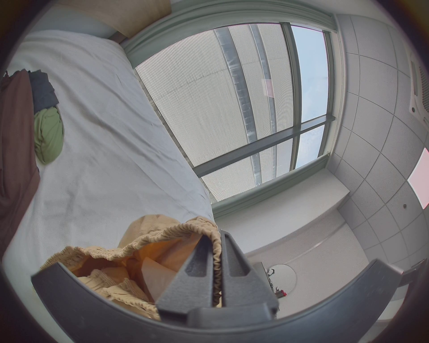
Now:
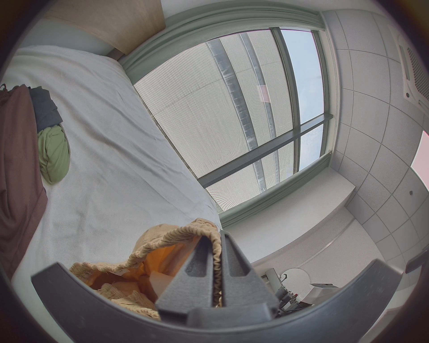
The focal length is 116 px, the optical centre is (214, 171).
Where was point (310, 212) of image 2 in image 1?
[302, 211]
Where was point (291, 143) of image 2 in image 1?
[290, 140]
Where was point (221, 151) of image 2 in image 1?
[220, 141]
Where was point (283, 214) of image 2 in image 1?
[275, 211]
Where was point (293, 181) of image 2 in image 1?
[288, 179]
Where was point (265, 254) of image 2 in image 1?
[254, 248]
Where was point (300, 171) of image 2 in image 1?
[296, 169]
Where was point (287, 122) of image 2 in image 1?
[289, 119]
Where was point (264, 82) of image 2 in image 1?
[270, 77]
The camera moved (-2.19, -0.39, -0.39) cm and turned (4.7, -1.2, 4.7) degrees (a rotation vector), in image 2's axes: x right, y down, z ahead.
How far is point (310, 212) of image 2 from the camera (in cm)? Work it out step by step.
Match in image 1: (302, 211)
Lens distortion: too large to triangulate
Estimated depth ≈ 156.4 cm
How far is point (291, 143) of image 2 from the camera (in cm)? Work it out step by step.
Match in image 1: (290, 140)
Lens distortion: too large to triangulate
Estimated depth ≈ 149.3 cm
